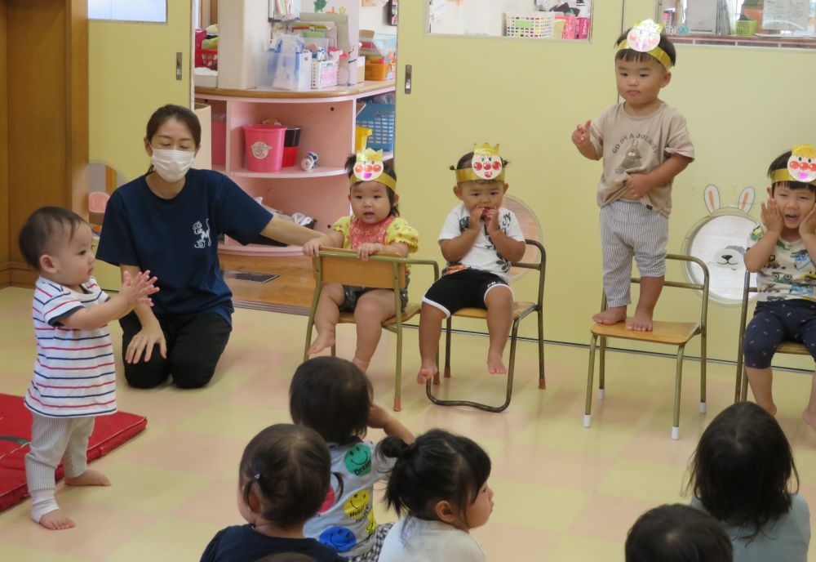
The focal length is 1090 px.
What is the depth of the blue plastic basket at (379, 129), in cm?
784.8
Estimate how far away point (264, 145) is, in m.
6.586
